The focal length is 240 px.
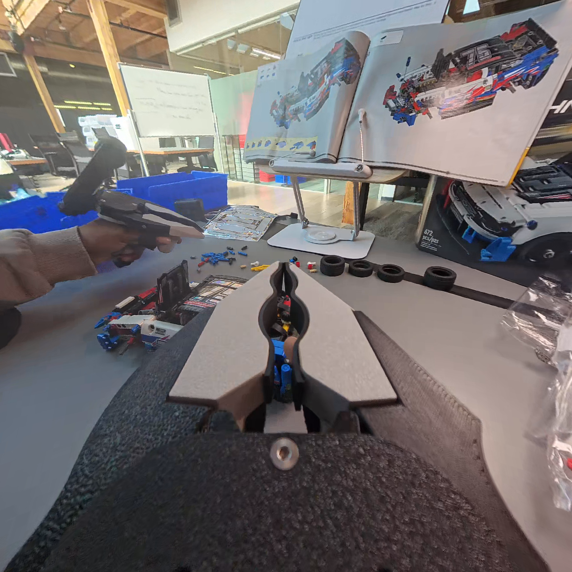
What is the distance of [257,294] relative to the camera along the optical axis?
0.104 meters

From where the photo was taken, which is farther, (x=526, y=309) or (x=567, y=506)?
(x=526, y=309)

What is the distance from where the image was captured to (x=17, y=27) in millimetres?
4659

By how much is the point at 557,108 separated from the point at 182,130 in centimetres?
335.5

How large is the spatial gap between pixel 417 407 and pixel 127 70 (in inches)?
136.31

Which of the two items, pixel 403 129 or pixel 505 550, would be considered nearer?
pixel 505 550

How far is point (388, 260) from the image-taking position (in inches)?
18.44

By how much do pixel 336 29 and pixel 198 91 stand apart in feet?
10.246

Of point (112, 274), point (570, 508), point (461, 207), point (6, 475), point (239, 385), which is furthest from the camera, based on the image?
point (112, 274)

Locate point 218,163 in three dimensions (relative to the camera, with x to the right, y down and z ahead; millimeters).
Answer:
(-1141, -2077, 4077)

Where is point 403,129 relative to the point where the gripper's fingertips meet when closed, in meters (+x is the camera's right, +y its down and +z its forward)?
(0.180, -0.225, 0.214)

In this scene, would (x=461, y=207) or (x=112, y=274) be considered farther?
(x=112, y=274)

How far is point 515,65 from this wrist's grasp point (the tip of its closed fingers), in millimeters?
429

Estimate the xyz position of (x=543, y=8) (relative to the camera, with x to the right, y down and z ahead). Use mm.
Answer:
(298, -322, 278)

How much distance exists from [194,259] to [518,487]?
51.8 cm

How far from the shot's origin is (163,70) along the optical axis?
2484 millimetres

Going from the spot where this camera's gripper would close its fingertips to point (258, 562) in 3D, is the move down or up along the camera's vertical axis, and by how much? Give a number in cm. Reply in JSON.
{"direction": "down", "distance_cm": 5.7}

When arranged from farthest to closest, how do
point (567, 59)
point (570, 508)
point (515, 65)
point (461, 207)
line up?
point (461, 207), point (515, 65), point (567, 59), point (570, 508)

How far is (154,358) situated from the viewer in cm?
7.5

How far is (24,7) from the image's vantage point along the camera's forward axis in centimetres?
437.2

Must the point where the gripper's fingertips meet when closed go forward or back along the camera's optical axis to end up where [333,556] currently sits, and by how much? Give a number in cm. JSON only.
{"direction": "back", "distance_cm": 11.5}

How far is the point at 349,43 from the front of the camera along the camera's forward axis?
15.11 inches

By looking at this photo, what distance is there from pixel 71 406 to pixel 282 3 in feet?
16.897

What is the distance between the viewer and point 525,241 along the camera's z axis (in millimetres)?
360

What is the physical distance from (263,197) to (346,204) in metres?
2.001

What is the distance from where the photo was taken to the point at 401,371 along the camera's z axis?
71 mm

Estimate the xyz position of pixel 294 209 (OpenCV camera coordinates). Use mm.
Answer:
(123, -1069, 3356)
